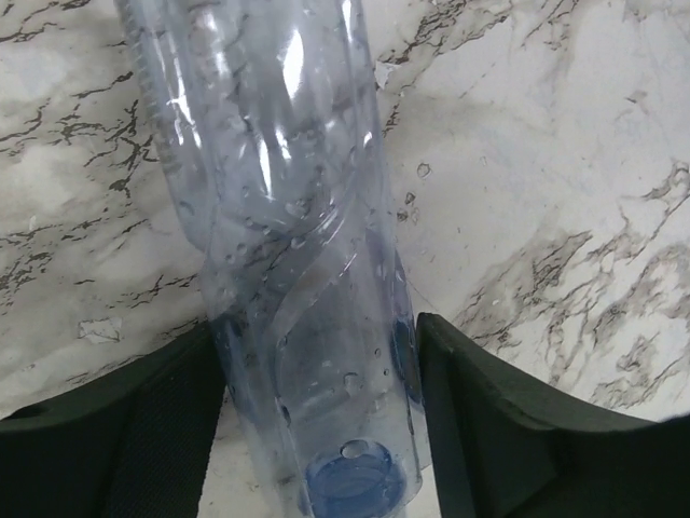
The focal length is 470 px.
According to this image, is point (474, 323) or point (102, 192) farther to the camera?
point (474, 323)

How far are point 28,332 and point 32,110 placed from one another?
61 mm

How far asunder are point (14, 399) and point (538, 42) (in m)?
0.22

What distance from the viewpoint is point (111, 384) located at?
0.289 ft

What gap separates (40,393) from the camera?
5.27 inches

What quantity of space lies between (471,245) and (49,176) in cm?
14.9

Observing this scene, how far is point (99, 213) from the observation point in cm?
13.3

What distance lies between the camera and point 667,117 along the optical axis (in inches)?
9.11

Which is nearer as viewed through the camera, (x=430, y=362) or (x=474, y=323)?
(x=430, y=362)

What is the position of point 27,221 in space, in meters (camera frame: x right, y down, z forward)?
(-0.086, -0.010, 0.126)

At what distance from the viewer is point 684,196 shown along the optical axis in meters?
0.25

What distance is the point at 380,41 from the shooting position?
0.523 ft

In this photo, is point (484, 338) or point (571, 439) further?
point (484, 338)

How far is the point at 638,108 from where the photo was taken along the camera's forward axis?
221mm

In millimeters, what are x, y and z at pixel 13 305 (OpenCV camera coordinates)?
(-91, 13, 127)

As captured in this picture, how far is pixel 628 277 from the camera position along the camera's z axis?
0.788 ft

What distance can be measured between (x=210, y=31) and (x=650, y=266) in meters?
0.24

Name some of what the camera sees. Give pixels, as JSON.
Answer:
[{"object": "blue cap", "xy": [356, 489]}, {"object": "clear plastic bottle", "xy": [285, 216]}]
